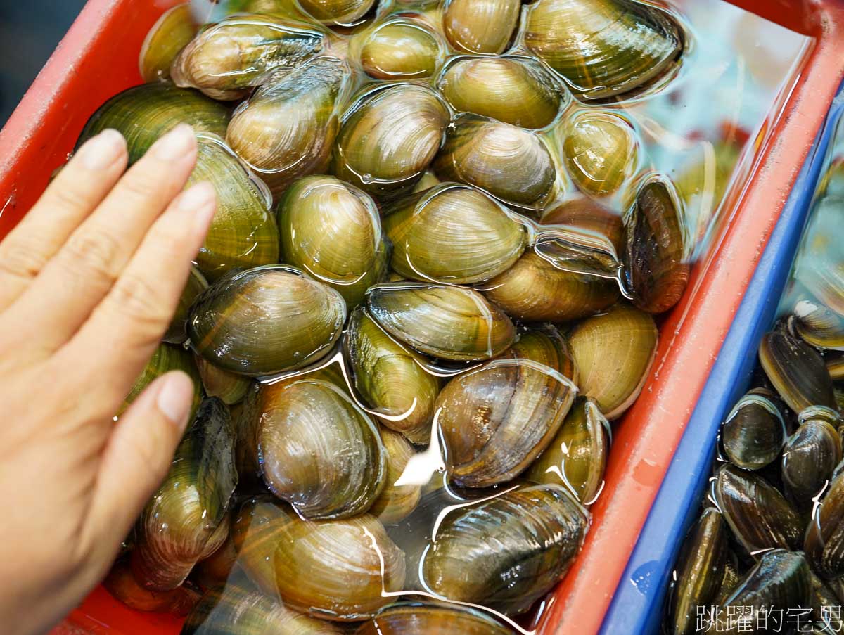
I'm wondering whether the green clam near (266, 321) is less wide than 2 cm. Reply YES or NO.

NO

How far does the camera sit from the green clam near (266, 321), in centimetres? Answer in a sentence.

Measured from the camera, the green clam near (266, 321) is 31.2 cm away.

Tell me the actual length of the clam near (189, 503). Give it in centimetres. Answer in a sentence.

Physically, the clam near (189, 503) is about 6.8 cm in length.

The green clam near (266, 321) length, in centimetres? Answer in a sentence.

Along its longest axis, the green clam near (266, 321) measures 5.8 cm.

